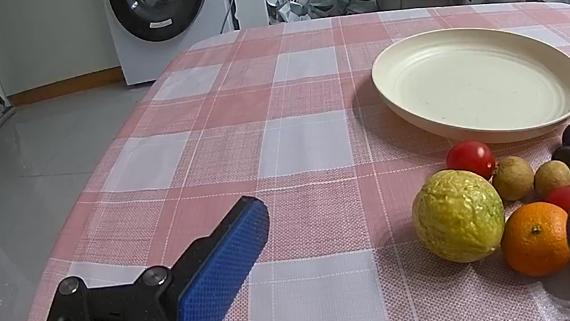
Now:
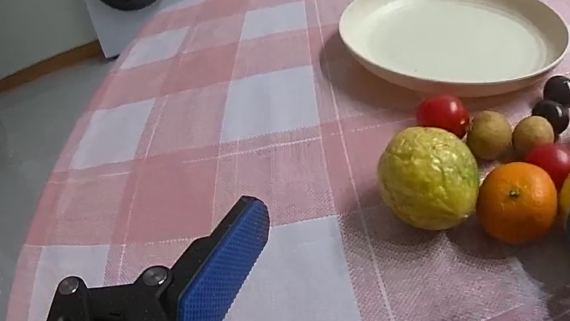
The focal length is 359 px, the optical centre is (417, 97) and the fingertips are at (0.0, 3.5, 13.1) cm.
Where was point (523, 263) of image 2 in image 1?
[543, 292]
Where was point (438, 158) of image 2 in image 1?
[469, 197]
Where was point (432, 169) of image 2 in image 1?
[464, 207]
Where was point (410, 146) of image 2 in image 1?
[444, 187]
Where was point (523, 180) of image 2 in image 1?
[544, 218]
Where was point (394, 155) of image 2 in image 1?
[430, 195]
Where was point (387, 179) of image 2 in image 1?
[423, 216]
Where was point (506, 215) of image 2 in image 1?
[529, 250]
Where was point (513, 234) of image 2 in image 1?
[534, 267]
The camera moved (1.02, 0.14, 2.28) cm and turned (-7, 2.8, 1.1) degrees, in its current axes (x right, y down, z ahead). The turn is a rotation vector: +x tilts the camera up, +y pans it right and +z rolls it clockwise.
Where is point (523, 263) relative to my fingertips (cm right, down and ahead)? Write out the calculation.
In image 1: (543, 292)
Lens distortion: too large to triangulate
Depth ≈ 18.0 cm
Right of the camera ≈ 6.0 cm
Down from the camera ≈ 9.3 cm
Offset = (right, down, depth) − fingertips = (6.0, 9.3, 18.0) − (0.0, 3.5, 13.1) = (6.0, 5.8, 4.9) cm
Would the fingertips close on that exact spot? no
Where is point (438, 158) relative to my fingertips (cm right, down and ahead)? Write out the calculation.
In image 1: (469, 197)
Lens distortion: too large to triangulate
Depth ≈ 17.7 cm
Right of the camera = (x − centre x) × depth ÷ focal length = (438 − 417) × 17.7 ÷ 359 = 1.0 cm
Down from the camera = (y − centre y) × depth ÷ focal length = (158 − 97) × 17.7 ÷ 359 = 3.0 cm
Offset = (right, down, depth) − fingertips = (1.0, 3.0, 17.7) − (0.0, 3.5, 13.1) = (1.0, -0.5, 4.6) cm
Would the fingertips close on that exact spot? no
